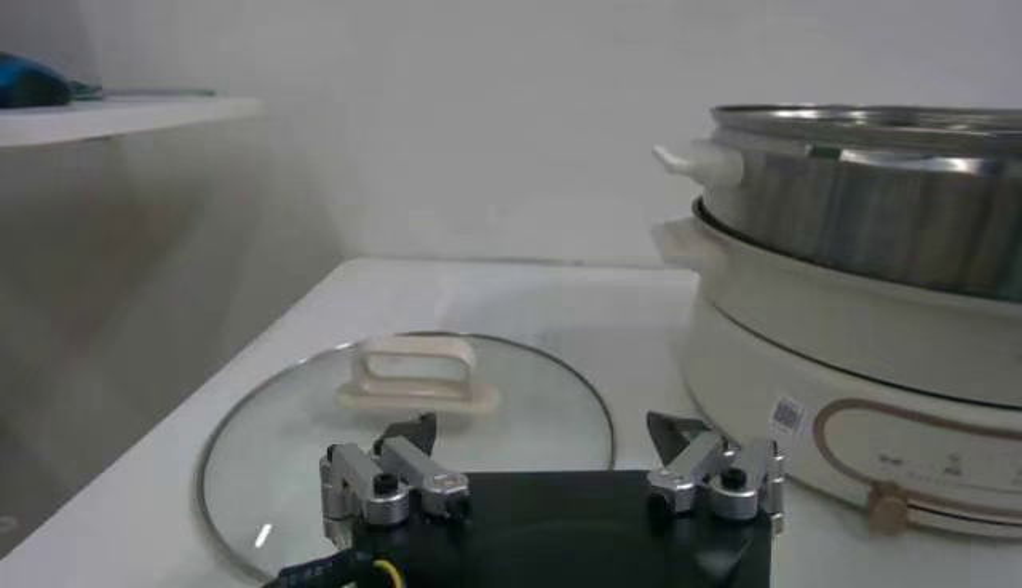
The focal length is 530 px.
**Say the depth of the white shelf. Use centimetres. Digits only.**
37.6

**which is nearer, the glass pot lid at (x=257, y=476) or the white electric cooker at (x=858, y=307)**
white electric cooker

